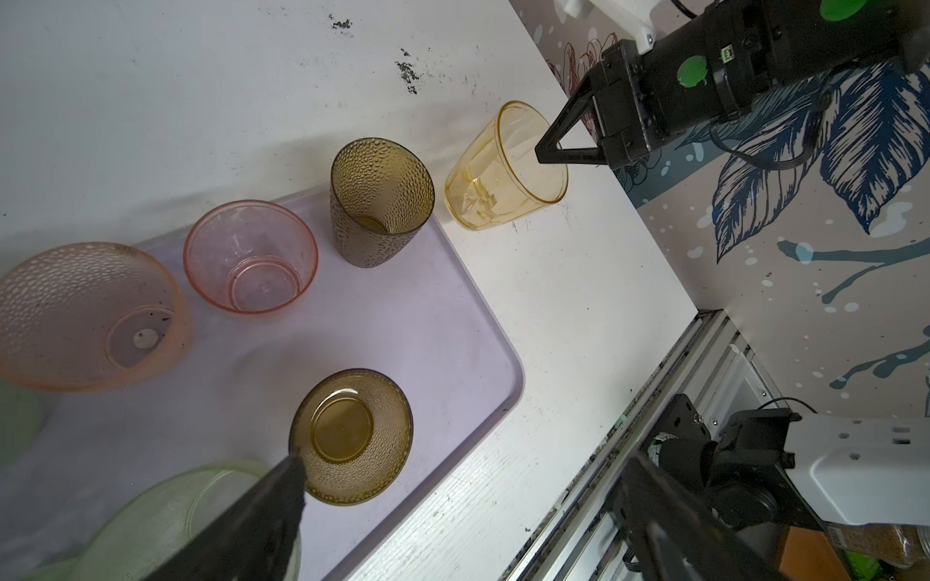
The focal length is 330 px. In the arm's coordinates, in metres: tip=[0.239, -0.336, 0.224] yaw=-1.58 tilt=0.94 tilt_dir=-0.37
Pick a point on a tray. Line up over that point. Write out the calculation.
Tray: at (402, 317)
Spot straight below the gripper: (352, 444)
Error right in the image ≈ 0.035 m
Error up in the image ≈ 0.104 m
Image right, in the arm's axes = (cos(yaw), sin(yaw)) = (cos(-1.58), sin(-1.58)) = (-0.009, -1.000)
Image up, in the arm's axes = (-sin(yaw), cos(yaw)) = (1.000, -0.009)
Move = error right × image right + error up × image up = 0.035 × (-0.009, -1.000) + 0.104 × (1.000, -0.009) = (0.104, -0.036) m
Goal = tip + move = (0.239, -0.336) + (0.104, -0.036) = (0.343, -0.372) m
Length of the move = √(0.104² + (-0.036)²) = 0.110 m
Lined up to begin with (within 0.02 m)? 0.110 ≥ 0.02, so no
